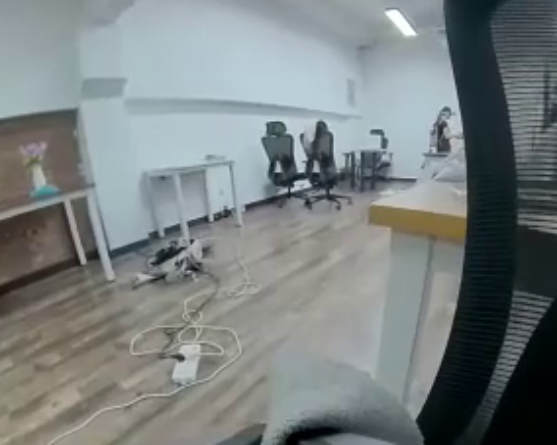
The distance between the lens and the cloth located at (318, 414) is 8.5 cm.
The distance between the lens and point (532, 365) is 15.2 cm.
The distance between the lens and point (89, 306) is 169.2 cm.
